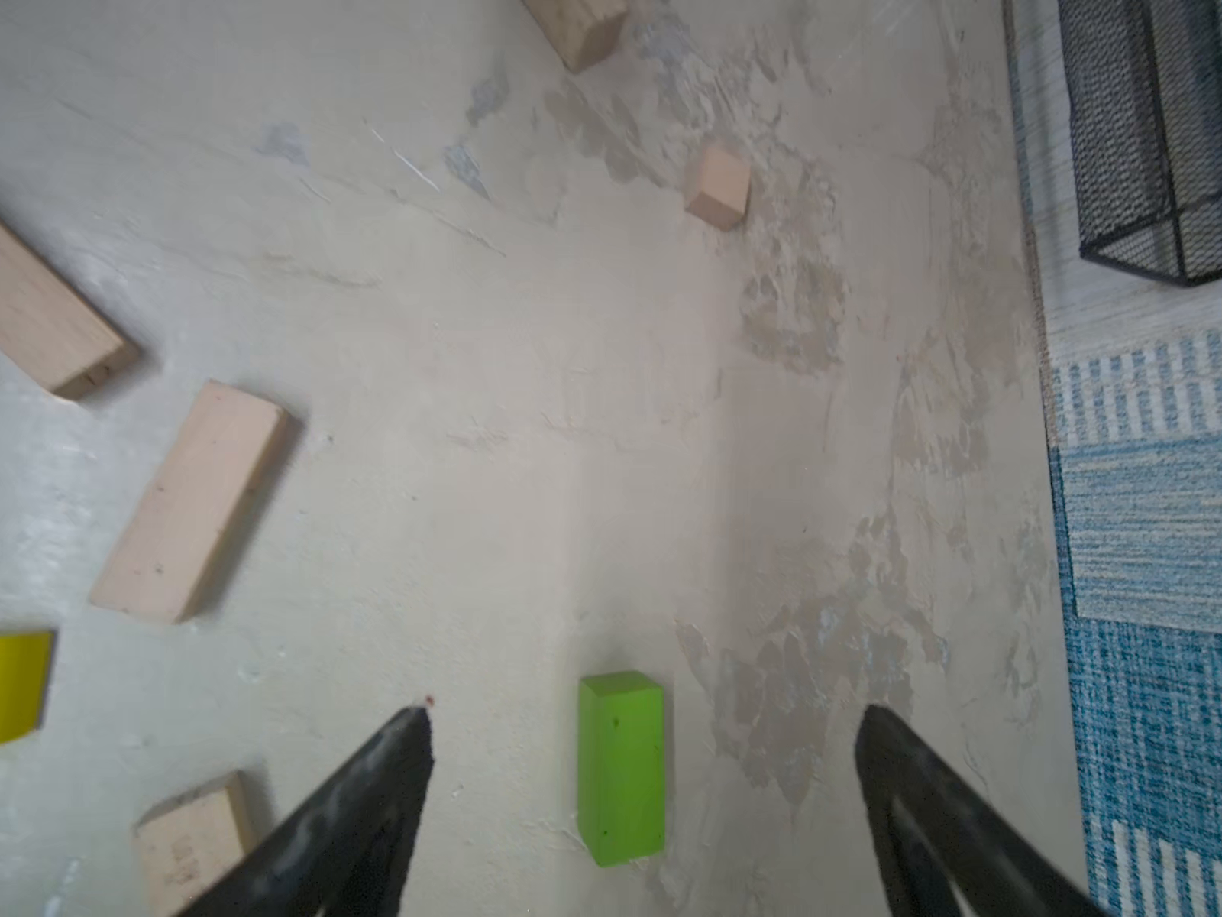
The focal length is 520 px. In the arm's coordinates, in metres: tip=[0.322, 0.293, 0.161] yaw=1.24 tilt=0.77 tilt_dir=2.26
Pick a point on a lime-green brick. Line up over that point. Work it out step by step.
Lime-green brick: at (619, 701)
Spot straight below the gripper: (489, 631)
Error right in the image: about 0.048 m
Error up in the image: about -0.026 m
Image right, in the arm's axes = (cos(yaw), sin(yaw)) = (cos(1.24), sin(1.24)) = (0.325, 0.946)
Image up, in the arm's axes = (-sin(yaw), cos(yaw)) = (-0.946, 0.325)
Move = error right * image right + error up * image up = 0.048 * (0.325, 0.946) + (-0.026) * (-0.946, 0.325) = (0.040, 0.037) m
New position = tip + move = (0.322, 0.293) + (0.040, 0.037) = (0.362, 0.330) m
Length of the move = sqrt(0.040^2 + 0.037^2) = 0.054 m
Lined up before moving (within 0.02 m)? 0.054 >= 0.02, so no
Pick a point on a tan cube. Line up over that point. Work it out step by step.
Tan cube: at (716, 196)
Spot straight below the gripper: (489, 631)
Error right in the image: about 0.107 m
Error up in the image: about 0.207 m
Image right, in the arm's axes = (cos(yaw), sin(yaw)) = (cos(1.24), sin(1.24)) = (0.325, 0.946)
Image up, in the arm's axes = (-sin(yaw), cos(yaw)) = (-0.946, 0.325)
Move = error right * image right + error up * image up = 0.107 * (0.325, 0.946) + 0.207 * (-0.946, 0.325) = (-0.161, 0.168) m
New position = tip + move = (0.322, 0.293) + (-0.161, 0.168) = (0.161, 0.461) m
Length of the move = sqrt((-0.161)^2 + 0.168^2) = 0.233 m
Lined up before moving (within 0.02 m)? 0.233 >= 0.02, so no
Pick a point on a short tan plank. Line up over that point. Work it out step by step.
Short tan plank: at (151, 581)
Spot straight below the gripper: (489, 631)
Error right in the image: about -0.110 m
Error up in the image: about 0.024 m
Image right, in the arm's axes = (cos(yaw), sin(yaw)) = (cos(1.24), sin(1.24)) = (0.325, 0.946)
Image up, in the arm's axes = (-sin(yaw), cos(yaw)) = (-0.946, 0.325)
Move = error right * image right + error up * image up = -0.110 * (0.325, 0.946) + 0.024 * (-0.946, 0.325) = (-0.058, -0.096) m
New position = tip + move = (0.322, 0.293) + (-0.058, -0.096) = (0.264, 0.197) m
Length of the move = sqrt((-0.058)^2 + (-0.096)^2) = 0.112 m
Lined up before moving (within 0.02 m)? 0.112 >= 0.02, so no
